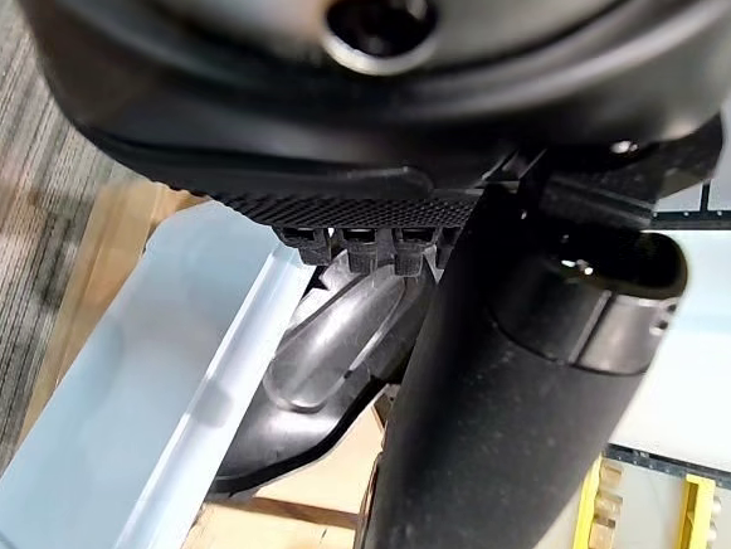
- From where this photo was taken, how far away is point (x=395, y=190)? (in mm) Roughly is fine. Return JSON.
- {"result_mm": 64}
- Which is the far one, point (x=193, y=402) or point (x=111, y=252)? Return JSON.
- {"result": "point (x=111, y=252)"}
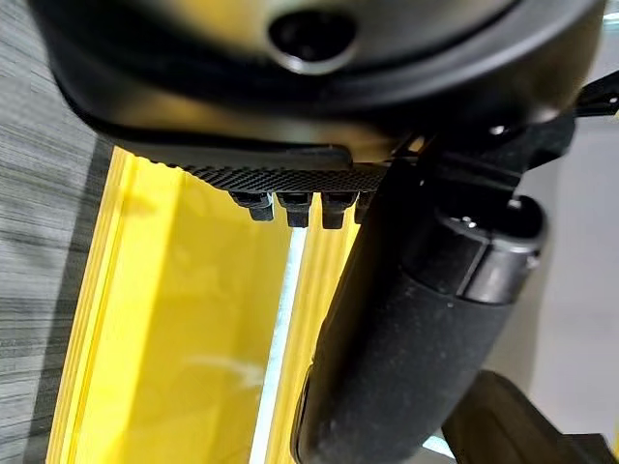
- From where this photo was taken, how far away is point (x=500, y=126)? (in mm) Roughly is fine. Return JSON.
- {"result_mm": 53}
- Which is the far one, point (x=46, y=324) or point (x=381, y=346)? Return JSON.
- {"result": "point (x=46, y=324)"}
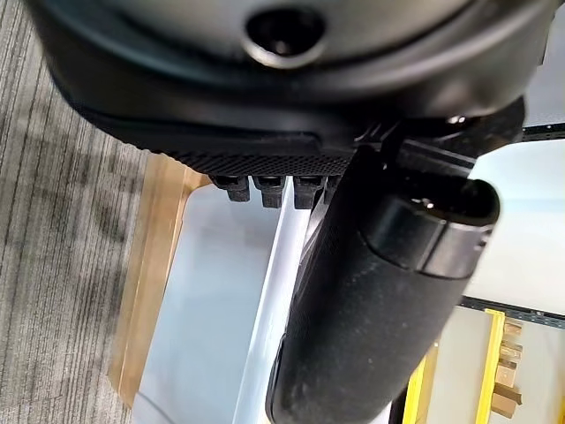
- From where this photo was taken, how far away is point (x=91, y=372)? (in mm) Roughly is fine. Return JSON.
- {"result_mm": 546}
- Which is the far one, point (x=298, y=171) or point (x=193, y=139)? Return JSON.
- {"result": "point (x=298, y=171)"}
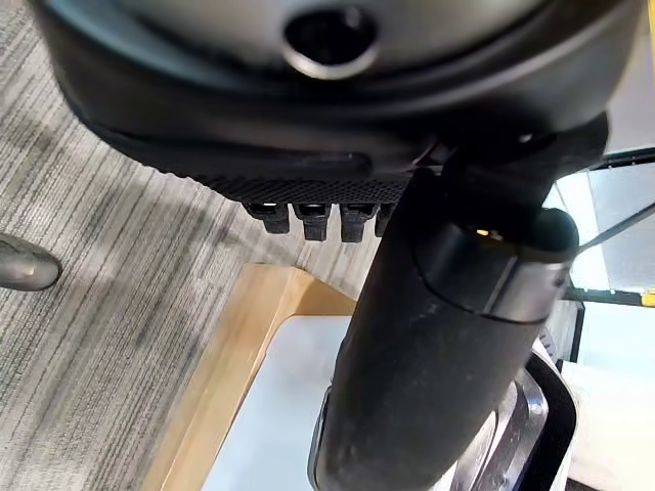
- From where this photo was taken, how far away is point (x=40, y=139)? (in mm) Roughly is fine. Return JSON.
- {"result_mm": 391}
- Which is the far one, point (x=24, y=362) or point (x=221, y=108)? Return JSON.
- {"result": "point (x=24, y=362)"}
